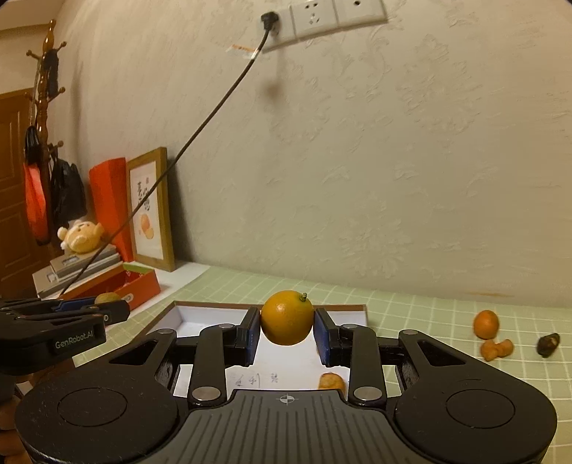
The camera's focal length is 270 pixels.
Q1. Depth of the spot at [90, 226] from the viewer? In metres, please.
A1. 0.84 m

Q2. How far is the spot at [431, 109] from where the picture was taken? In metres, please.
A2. 0.36 m

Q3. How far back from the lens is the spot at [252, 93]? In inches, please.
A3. 21 in

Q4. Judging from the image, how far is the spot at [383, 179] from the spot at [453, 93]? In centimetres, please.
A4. 20 cm

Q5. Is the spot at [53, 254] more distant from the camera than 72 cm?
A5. yes

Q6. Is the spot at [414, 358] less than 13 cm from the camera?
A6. yes

